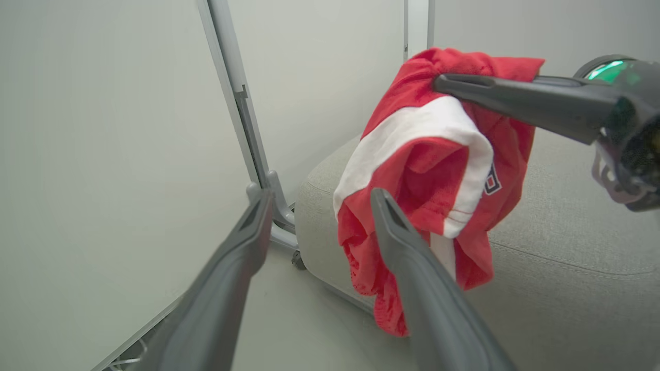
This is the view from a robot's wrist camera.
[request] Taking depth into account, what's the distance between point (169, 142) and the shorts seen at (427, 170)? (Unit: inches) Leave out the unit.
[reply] 22.2
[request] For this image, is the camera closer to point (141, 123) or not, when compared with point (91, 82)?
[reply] no
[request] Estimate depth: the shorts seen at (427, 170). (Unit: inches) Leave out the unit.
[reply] 5.1
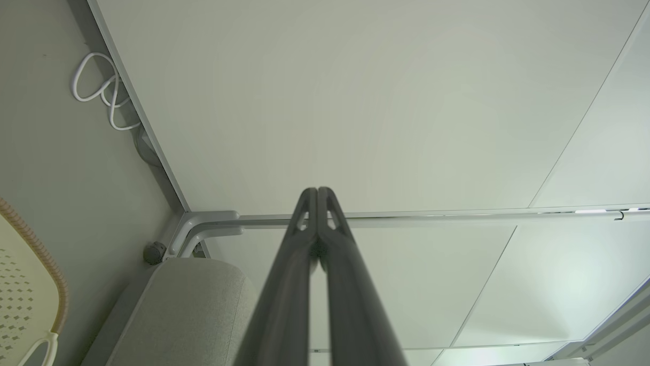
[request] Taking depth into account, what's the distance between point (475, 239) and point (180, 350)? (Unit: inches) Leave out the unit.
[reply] 37.7
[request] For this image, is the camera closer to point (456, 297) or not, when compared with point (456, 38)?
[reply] no
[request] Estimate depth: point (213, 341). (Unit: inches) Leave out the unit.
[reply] 21.1
